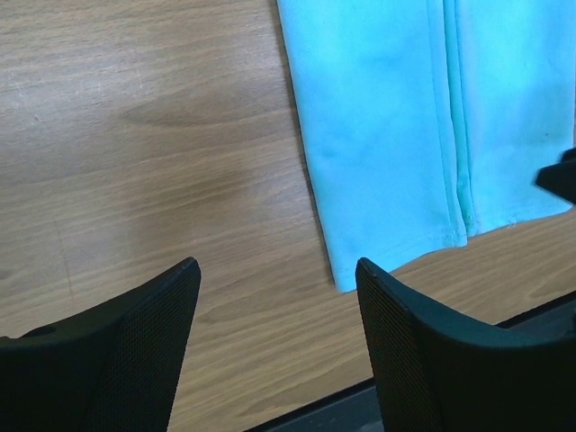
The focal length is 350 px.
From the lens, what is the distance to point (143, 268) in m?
0.216

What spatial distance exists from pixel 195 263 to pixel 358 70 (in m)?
0.158

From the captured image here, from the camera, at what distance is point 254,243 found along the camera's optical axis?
23.5 centimetres

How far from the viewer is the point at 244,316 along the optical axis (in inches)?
9.80

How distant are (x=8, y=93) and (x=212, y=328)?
0.581 feet

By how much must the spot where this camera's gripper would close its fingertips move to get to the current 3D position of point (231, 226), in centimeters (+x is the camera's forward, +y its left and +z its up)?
(7.8, 3.1, 1.5)

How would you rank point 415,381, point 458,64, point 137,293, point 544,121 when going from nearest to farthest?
point 415,381
point 137,293
point 458,64
point 544,121

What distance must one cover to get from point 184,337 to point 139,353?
0.125 ft

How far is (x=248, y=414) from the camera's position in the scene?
0.276m

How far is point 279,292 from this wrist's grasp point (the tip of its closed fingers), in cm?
10.8

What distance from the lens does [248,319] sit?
9.88 inches

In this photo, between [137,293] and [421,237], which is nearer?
[137,293]

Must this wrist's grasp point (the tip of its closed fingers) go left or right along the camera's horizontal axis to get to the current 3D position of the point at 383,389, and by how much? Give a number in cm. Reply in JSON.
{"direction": "right", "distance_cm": 3.5}

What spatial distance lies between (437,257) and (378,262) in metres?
0.065

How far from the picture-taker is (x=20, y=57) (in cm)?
16.8

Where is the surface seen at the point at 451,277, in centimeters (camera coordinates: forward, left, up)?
(30.4, -14.0, -5.0)

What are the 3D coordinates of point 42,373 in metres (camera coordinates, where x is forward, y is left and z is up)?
(0.056, 0.040, -0.025)

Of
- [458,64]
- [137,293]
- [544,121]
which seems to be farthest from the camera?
[544,121]

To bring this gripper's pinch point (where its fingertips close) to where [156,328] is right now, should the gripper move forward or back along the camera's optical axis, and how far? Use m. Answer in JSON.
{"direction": "back", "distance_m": 0.047}

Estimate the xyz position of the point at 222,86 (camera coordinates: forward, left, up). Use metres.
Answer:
(0.201, 0.039, 0.077)

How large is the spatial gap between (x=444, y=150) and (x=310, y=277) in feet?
0.444

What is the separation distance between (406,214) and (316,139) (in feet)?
0.307

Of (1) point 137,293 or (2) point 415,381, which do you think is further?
(1) point 137,293

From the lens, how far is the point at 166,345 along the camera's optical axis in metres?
0.111

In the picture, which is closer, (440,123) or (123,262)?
(123,262)

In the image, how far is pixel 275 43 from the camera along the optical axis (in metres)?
0.204

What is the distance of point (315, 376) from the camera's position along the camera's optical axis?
0.287 metres
